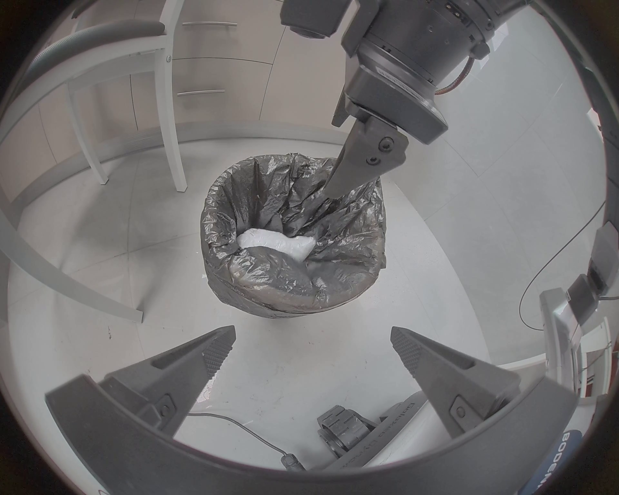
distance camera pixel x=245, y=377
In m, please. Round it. 0.27
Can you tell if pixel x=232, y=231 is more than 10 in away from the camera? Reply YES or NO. NO
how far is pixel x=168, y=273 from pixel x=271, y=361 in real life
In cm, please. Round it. 30
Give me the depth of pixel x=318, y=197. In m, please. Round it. 0.26
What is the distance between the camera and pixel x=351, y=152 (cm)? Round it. 8
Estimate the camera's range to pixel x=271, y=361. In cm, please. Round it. 31
